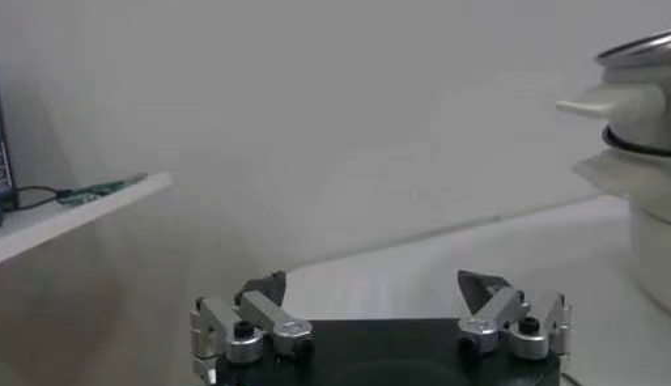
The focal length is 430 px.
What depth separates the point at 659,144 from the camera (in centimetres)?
29.8

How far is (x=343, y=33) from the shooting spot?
24.67 inches

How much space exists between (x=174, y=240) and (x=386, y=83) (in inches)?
17.37

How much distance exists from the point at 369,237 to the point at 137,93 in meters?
0.44

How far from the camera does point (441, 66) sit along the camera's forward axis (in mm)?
619

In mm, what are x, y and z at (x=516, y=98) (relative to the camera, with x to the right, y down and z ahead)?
(265, -138, 615)

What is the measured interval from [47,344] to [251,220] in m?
0.48

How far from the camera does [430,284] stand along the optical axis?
20.62 inches

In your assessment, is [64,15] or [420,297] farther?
[64,15]

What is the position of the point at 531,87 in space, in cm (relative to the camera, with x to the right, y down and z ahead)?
(28.6, -15.4, 60.9)

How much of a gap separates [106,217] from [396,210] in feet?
1.63

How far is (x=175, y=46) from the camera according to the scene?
667 mm

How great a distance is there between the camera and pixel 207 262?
74.7cm

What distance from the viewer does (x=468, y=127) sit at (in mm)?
635

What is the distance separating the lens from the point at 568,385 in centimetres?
31.7

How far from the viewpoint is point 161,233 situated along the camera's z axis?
0.75 meters

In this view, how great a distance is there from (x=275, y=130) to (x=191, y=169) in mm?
157

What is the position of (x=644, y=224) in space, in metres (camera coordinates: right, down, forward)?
(0.258, 0.026, 0.349)

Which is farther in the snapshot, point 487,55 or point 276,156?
point 276,156

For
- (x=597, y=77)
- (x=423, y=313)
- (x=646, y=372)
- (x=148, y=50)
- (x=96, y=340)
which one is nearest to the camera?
(x=646, y=372)

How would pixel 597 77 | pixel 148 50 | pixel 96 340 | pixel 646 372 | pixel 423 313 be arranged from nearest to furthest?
pixel 646 372
pixel 423 313
pixel 597 77
pixel 148 50
pixel 96 340

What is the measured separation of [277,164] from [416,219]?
237 millimetres
